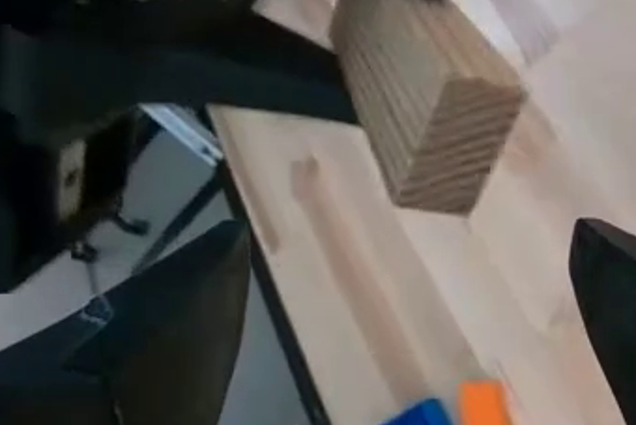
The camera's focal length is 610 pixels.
Q1. Scanning the photo bottom row first and moving up, which gets encountered later, the orange bar @ x=485, y=405 or the plain wood block @ x=434, y=85?
A1. The plain wood block.

Q2. If the orange bar @ x=485, y=405 were slid sideways to the nearer side edge of the photo, which edge would it reach, right or left?
A2. Right.

Q3. In a depth map from this camera where larger values mean farther, would the orange bar @ x=485, y=405 have a larger value than the plain wood block @ x=434, y=85?
A3. Yes.

Q4. Seen through the back of a slide of this image, which side holds the orange bar @ x=485, y=405, right or left?
A4. Left.

